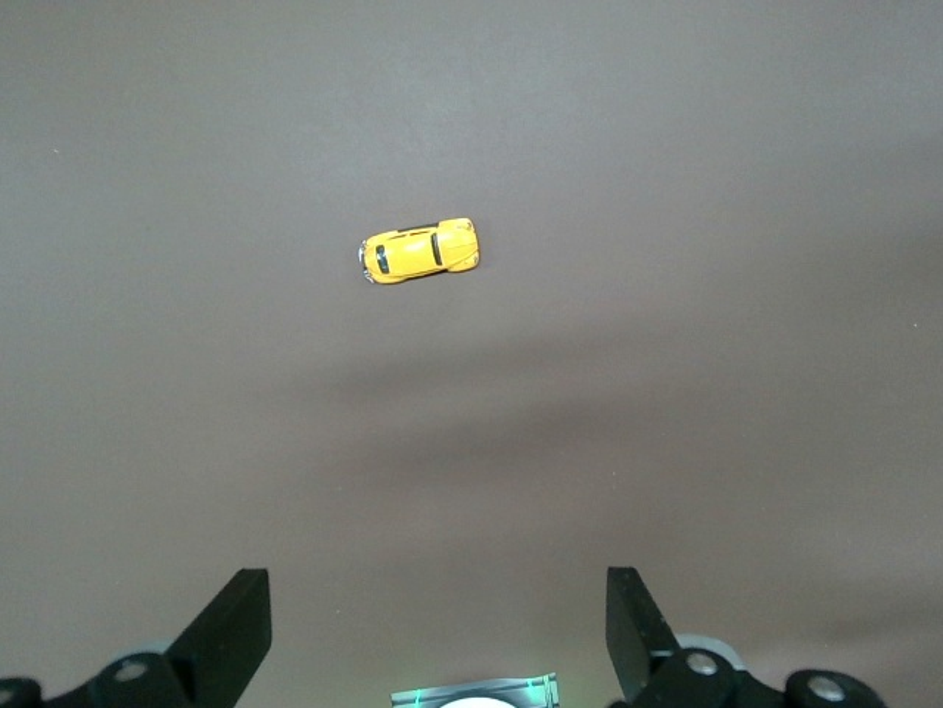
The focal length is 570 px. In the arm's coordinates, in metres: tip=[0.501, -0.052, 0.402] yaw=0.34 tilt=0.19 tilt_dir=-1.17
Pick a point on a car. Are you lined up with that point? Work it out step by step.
Car: at (444, 247)
Going straight down, the gripper lands at: (459, 311)
Gap right in the image ≈ -0.012 m
Gap up in the image ≈ 0.064 m
Image right, in the arm's axes = (cos(yaw), sin(yaw)) = (cos(0.34), sin(0.34)) = (0.943, 0.333)
Image up, in the arm's axes = (-sin(yaw), cos(yaw)) = (-0.333, 0.943)
Move = gap right · image right + gap up · image up = -0.012 · (0.943, 0.333) + 0.064 · (-0.333, 0.943) = (-0.033, 0.056) m
Target = tip + move = (0.501, -0.052) + (-0.033, 0.056) = (0.468, 0.004) m
Distance to move = √((-0.033)² + 0.056²) = 0.065 m
Lined up (within 0.02 m)? 0.065 ≥ 0.02, so no
